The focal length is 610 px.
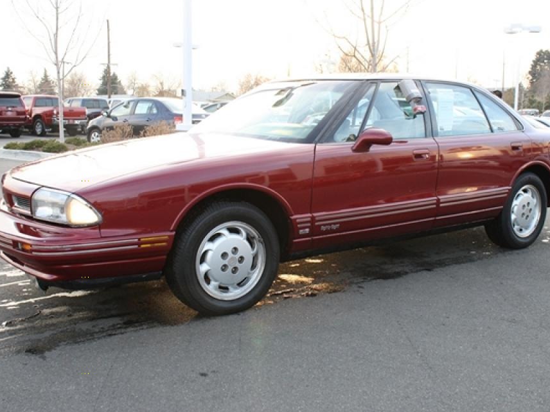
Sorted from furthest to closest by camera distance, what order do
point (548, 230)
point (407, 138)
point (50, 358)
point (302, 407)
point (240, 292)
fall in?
point (548, 230) > point (407, 138) > point (240, 292) > point (50, 358) > point (302, 407)

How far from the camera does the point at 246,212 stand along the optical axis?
382 cm

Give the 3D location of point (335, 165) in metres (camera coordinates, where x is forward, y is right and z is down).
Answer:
(4.17, 0.41, -0.28)

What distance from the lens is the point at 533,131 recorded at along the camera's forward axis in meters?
5.73

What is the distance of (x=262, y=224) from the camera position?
3.90 m

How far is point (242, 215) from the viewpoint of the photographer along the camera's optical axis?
3808 mm

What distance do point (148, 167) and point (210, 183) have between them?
38 cm

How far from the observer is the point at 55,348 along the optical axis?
132 inches

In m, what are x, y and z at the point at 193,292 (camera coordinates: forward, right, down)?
(3.70, -0.49, 0.53)

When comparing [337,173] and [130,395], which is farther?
[337,173]

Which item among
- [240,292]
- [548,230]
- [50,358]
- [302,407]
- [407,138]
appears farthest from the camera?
[548,230]

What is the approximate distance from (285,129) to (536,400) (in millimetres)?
2424

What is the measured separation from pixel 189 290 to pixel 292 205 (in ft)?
2.86

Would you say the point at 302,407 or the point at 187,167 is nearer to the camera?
the point at 302,407

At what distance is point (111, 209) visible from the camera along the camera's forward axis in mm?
3386

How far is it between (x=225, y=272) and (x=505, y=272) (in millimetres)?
2475

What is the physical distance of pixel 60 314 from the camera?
3888 mm

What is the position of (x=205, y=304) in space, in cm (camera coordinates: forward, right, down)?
(377, -43, 61)

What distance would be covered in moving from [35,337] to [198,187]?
1273 mm

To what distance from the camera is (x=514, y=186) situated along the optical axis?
18.0 ft

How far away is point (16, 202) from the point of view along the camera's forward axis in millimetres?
3765

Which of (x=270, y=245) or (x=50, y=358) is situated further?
(x=270, y=245)

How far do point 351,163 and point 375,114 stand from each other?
54 centimetres
